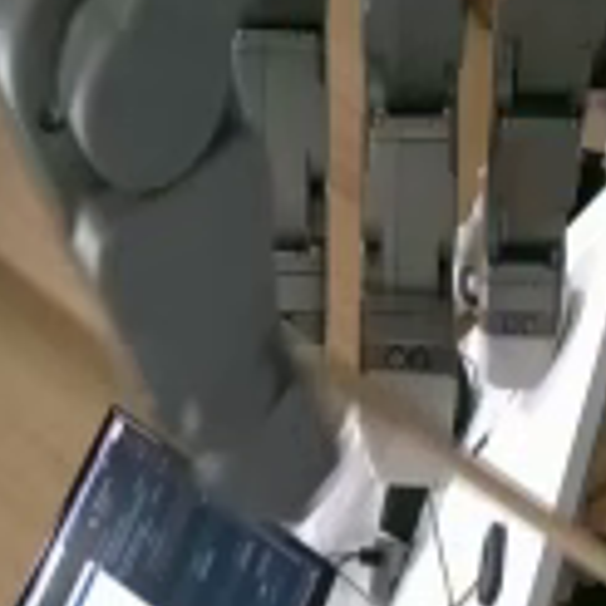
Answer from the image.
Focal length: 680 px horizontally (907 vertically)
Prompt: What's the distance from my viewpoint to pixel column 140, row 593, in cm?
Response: 81.9 cm

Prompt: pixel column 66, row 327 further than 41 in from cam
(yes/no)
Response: yes

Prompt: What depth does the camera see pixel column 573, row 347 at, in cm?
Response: 62.2 cm

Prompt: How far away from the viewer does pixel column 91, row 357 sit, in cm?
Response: 257.7 cm

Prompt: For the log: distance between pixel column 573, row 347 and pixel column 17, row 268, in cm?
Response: 224.2 cm

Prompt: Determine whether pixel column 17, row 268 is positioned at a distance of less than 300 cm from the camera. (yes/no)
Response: yes

